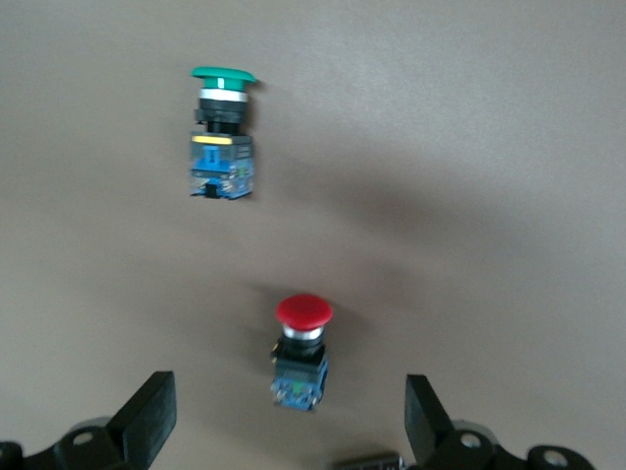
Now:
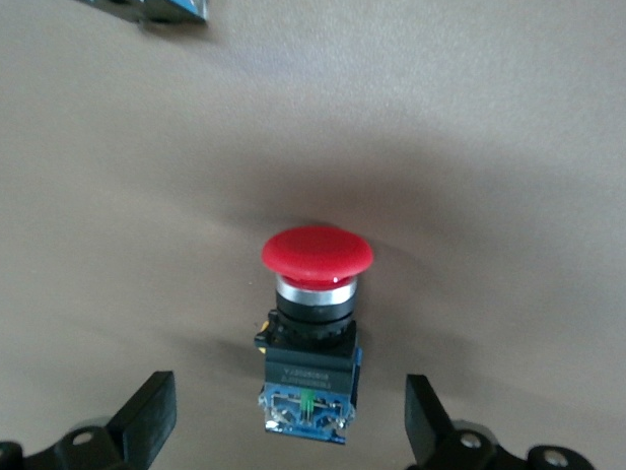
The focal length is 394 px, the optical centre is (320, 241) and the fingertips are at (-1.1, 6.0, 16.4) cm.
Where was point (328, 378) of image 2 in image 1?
[307, 376]
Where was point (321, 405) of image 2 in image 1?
[303, 390]
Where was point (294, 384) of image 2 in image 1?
[290, 379]
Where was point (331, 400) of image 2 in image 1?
[309, 388]
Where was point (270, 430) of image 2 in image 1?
[276, 404]
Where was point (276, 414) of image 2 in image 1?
[279, 395]
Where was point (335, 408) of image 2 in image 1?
[311, 392]
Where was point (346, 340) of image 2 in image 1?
[318, 356]
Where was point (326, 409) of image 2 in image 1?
[306, 393]
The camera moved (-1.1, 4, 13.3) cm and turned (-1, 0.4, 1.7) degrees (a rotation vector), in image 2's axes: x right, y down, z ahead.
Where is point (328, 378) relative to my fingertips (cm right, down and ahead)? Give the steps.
Same point in image 1: (307, 376)
Lens distortion: small
With the camera's turn undone = (307, 376) rotated by (1, -0.4, -1.7) degrees = (308, 369)
Disparity in x = 308 - 328 = -20 px
Pixels from centre = 308 - 320 = -12 px
Depth = (focal length * move right - pixels from centre * move ahead) / disparity = (394 * (-1.1) - (-12) * 13.3) / (-20) = (-433.4 - (-159.6)) / (-20) = -273.8 / (-20) = 13.7 cm
Right of the camera = (x - centre x) * depth / focal length = (328 - 320) * 13.7 / 394 = 0.3 cm
Down from the camera = (y - centre y) * depth / focal length = (378 - 241) * 13.7 / 394 = 4.8 cm
Offset = (right, down, depth) - fingertips = (0.3, 4.8, 13.7) - (-1.1, 6.0, 16.4) = (1.4, -1.2, -2.7) cm
Between the fingers? maybe
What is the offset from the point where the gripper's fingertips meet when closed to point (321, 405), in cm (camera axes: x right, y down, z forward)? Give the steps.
Same point in image 1: (303, 390)
Lens distortion: small
With the camera's turn undone = (303, 390) rotated by (1, -0.4, -1.7) degrees = (305, 383)
Disparity in y = 383 - 405 = -22 px
Pixels from centre = 383 - 241 = 142 px
Depth = (focal length * move down - pixels from centre * move ahead) / disparity = (394 * 4 - 142 * 13.3) / (-22) = (1576 - 1888.6) / (-22) = -312.6 / (-22) = 14.2 cm
Right of the camera = (x - centre x) * depth / focal length = (321 - 320) * 14.2 / 394 = 0.0 cm
Down from the camera = (y - centre y) * depth / focal length = (405 - 241) * 14.2 / 394 = 5.9 cm
Offset = (right, down, depth) - fingertips = (0.0, 5.9, 14.2) - (-1.1, 6.0, 16.4) = (1.1, -0.1, -2.2) cm
Between the fingers? yes
